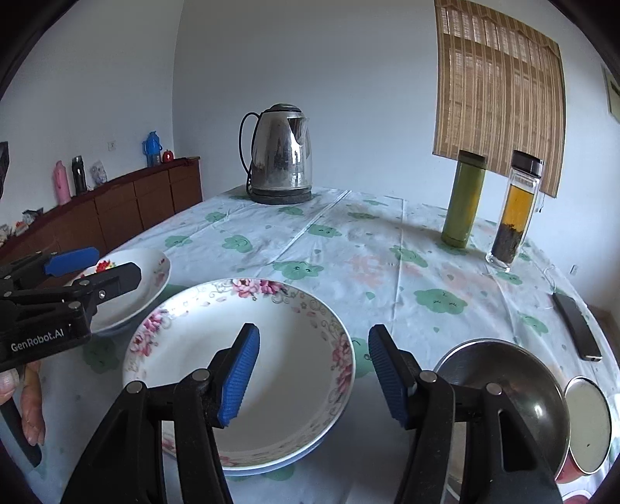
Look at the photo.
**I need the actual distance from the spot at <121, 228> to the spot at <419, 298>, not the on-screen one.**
about 2.074 metres

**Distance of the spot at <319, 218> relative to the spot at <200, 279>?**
about 0.273 metres

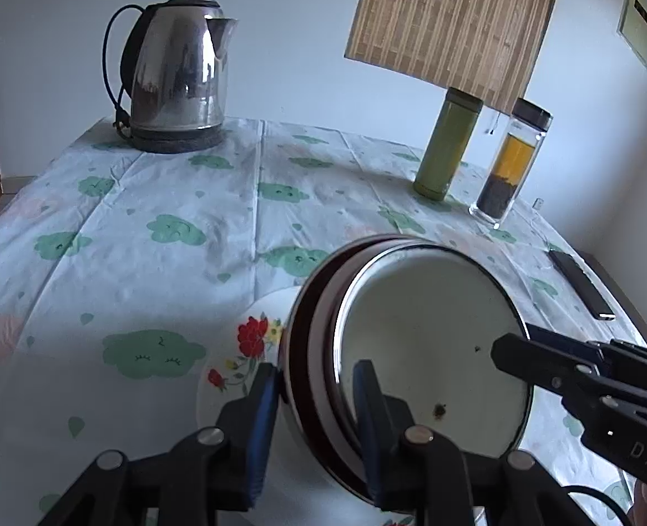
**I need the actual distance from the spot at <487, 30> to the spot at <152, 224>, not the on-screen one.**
about 2.083 metres

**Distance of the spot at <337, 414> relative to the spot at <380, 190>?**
about 0.435 metres

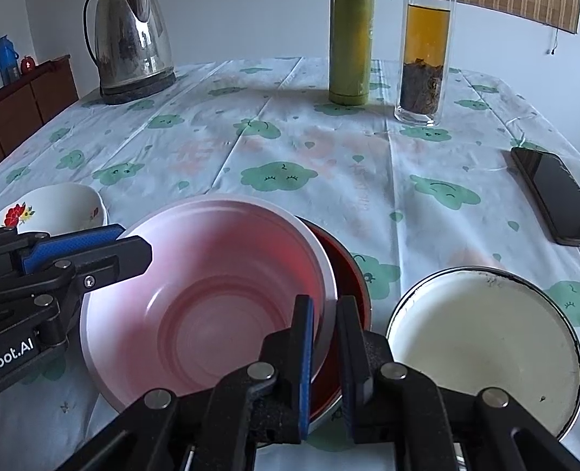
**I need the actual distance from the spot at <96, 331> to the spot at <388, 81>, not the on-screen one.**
about 0.559 metres

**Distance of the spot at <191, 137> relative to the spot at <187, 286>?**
about 0.264 metres

